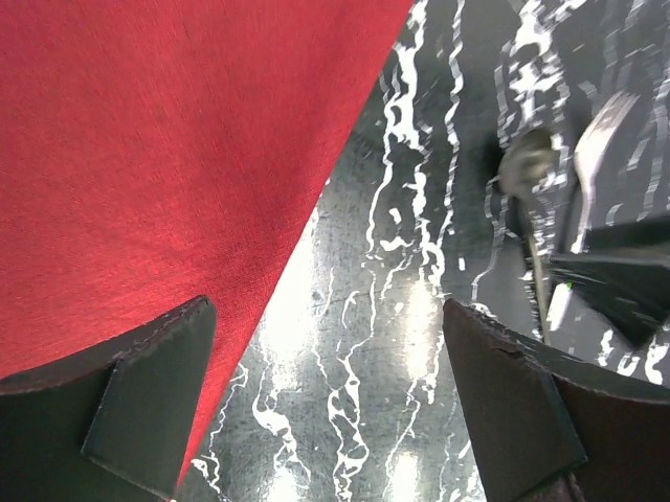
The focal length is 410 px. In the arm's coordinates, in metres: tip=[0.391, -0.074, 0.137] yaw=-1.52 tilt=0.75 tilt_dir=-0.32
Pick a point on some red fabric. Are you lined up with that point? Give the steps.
Red fabric: at (175, 130)
Going straight down, the gripper lands at: (275, 255)
Gap right in the image ≈ -0.054 m
Gap up in the image ≈ 0.074 m
Image right, in the arm's axes = (cos(yaw), sin(yaw)) = (cos(-1.52), sin(-1.52)) = (0.051, -0.999)
Image up, in the arm's axes = (-sin(yaw), cos(yaw)) = (0.999, 0.051)
Move = gap right × image right + gap up × image up = -0.054 × (0.051, -0.999) + 0.074 × (0.999, 0.051) = (0.071, 0.058) m
Target = tip + move = (0.391, -0.074) + (0.071, 0.058) = (0.462, -0.016) m
Distance to move = √(0.071² + 0.058²) = 0.092 m
Lined up (within 0.02 m)? 0.092 ≥ 0.02, so no
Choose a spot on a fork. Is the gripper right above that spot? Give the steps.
Fork: at (594, 141)
Going straight down, the gripper lands at: (275, 255)
Gap right in the image ≈ 0.260 m
Gap up in the image ≈ 0.081 m
Image right, in the arm's axes = (cos(yaw), sin(yaw)) = (cos(-1.52), sin(-1.52)) = (0.051, -0.999)
Image up, in the arm's axes = (-sin(yaw), cos(yaw)) = (0.999, 0.051)
Move = gap right × image right + gap up × image up = 0.260 × (0.051, -0.999) + 0.081 × (0.999, 0.051) = (0.094, -0.256) m
Target = tip + move = (0.391, -0.074) + (0.094, -0.256) = (0.485, -0.330) m
Distance to move = √(0.094² + (-0.256)²) = 0.273 m
Lined up (within 0.02 m)? 0.273 ≥ 0.02, so no
